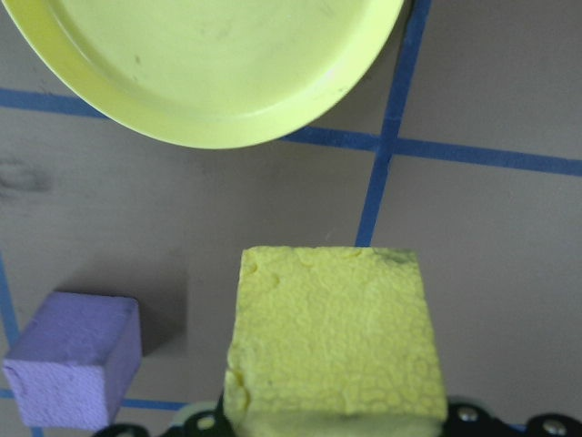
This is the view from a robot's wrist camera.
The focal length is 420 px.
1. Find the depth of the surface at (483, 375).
335mm
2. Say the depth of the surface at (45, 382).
242mm
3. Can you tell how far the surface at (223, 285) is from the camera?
287mm
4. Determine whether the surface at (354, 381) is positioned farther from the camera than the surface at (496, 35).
No
